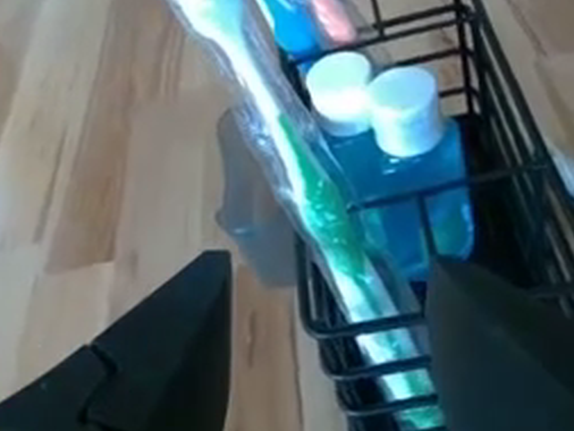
Which side edge of the image, left or right, would the white cap at (409, 125) reach first if pushed sideways along the shortest route out?

right

Between the white cap at (409, 125) and the image centre, which has the smaller pixel x-coordinate, the object or the centre?

the centre

